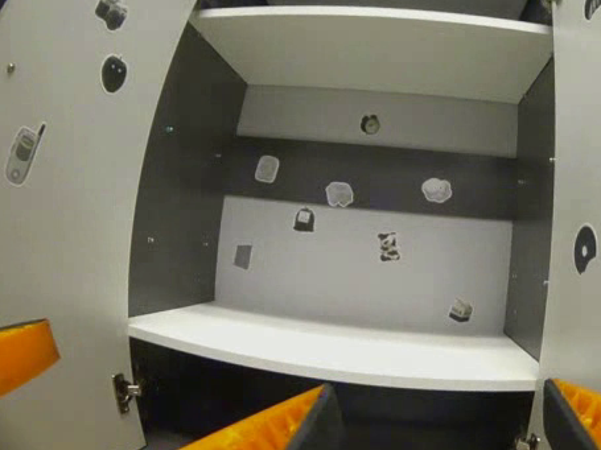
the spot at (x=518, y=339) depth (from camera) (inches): 19.7
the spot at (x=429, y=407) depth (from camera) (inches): 24.3
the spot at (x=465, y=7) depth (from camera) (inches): 22.6
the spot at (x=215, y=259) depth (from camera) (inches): 28.7
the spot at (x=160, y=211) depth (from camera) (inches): 21.6
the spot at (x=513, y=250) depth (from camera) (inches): 22.9
